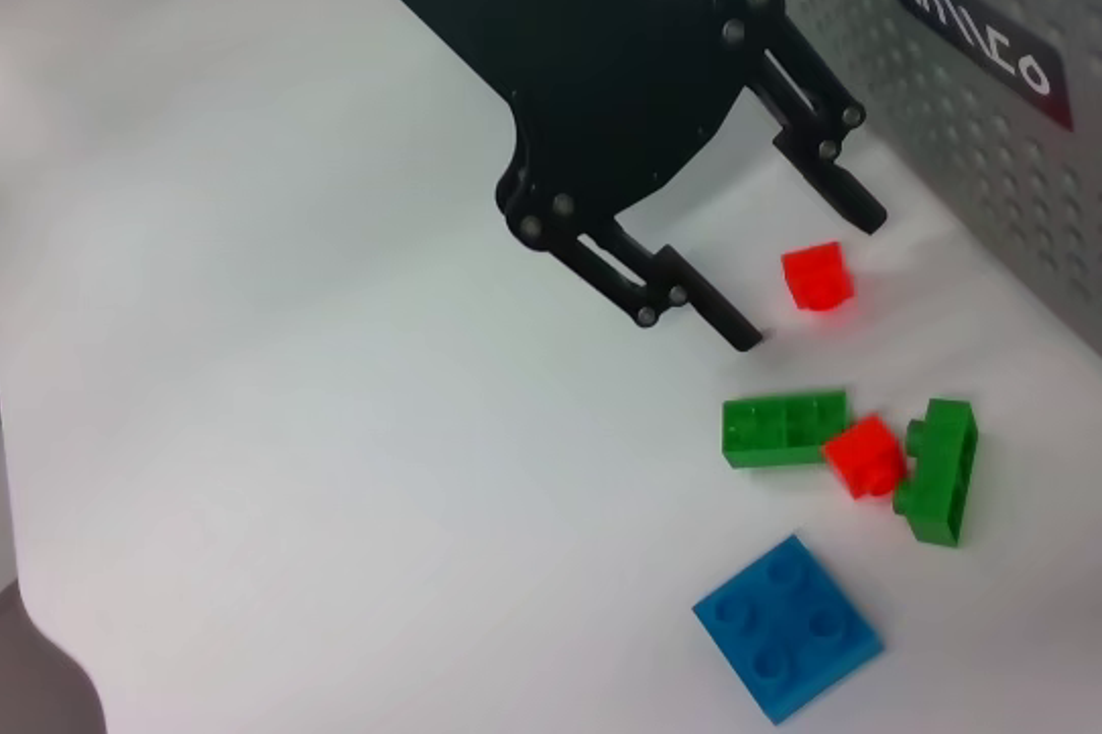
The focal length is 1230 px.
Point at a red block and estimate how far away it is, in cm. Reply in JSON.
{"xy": [816, 275], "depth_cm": 33.1}
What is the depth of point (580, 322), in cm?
37.4
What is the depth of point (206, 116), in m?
0.524
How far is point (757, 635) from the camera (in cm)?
28.7
